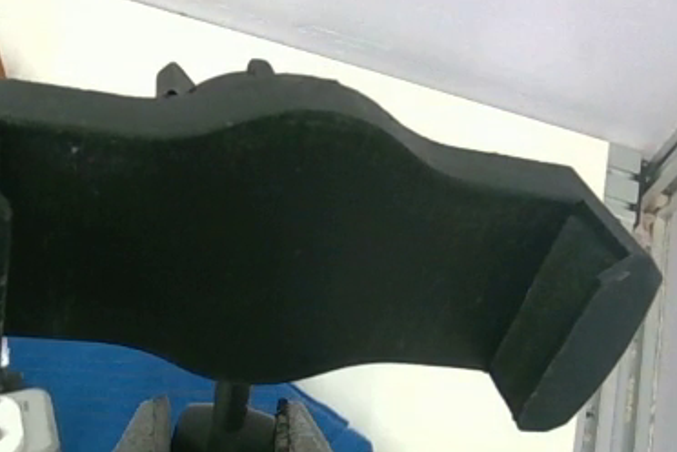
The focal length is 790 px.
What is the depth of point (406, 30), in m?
0.58
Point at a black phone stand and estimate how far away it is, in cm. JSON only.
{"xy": [252, 234], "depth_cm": 8.3}
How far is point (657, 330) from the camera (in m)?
0.56
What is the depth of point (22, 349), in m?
0.43
